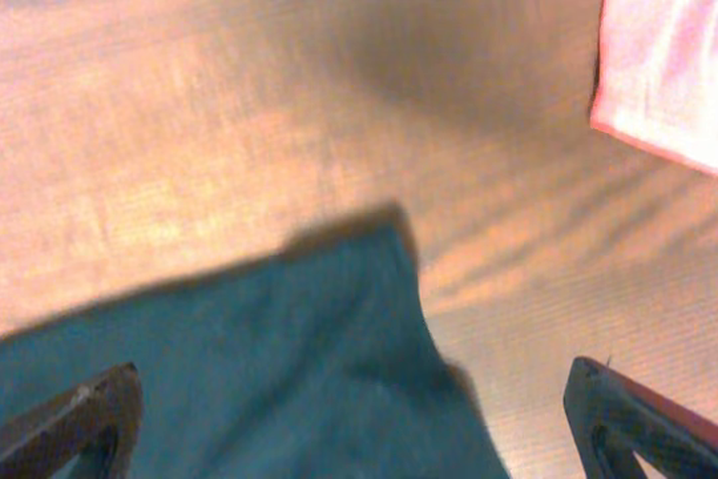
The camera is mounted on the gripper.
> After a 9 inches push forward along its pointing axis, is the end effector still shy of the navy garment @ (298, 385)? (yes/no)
No
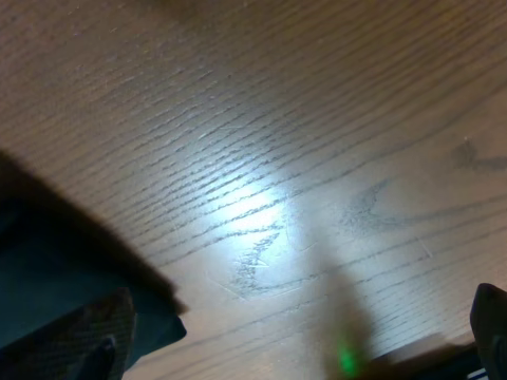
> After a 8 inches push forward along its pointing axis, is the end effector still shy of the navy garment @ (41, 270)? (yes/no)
No
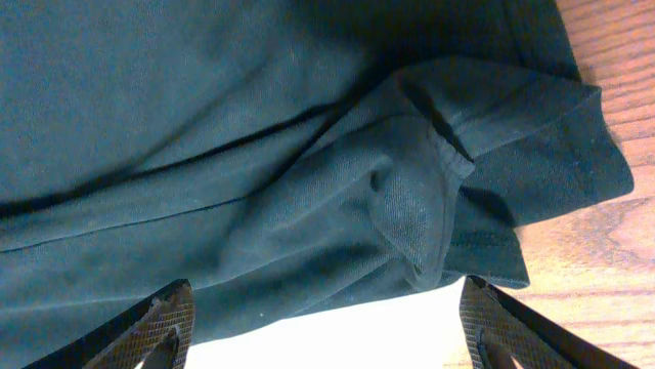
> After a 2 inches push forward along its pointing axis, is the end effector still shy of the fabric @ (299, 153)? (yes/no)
Yes
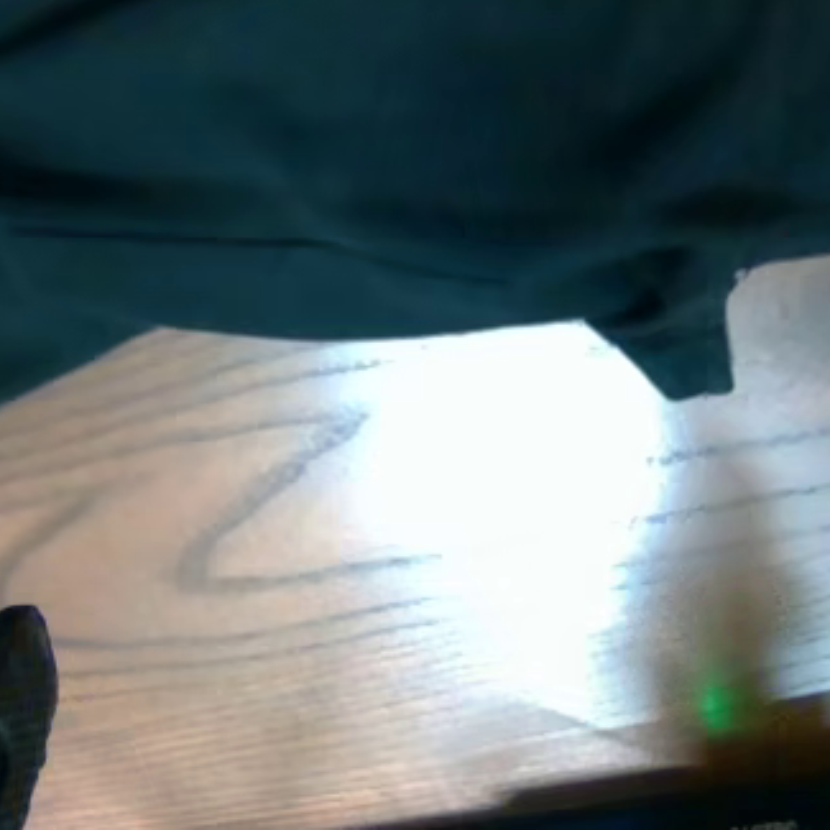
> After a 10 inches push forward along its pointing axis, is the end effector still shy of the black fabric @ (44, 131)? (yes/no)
No
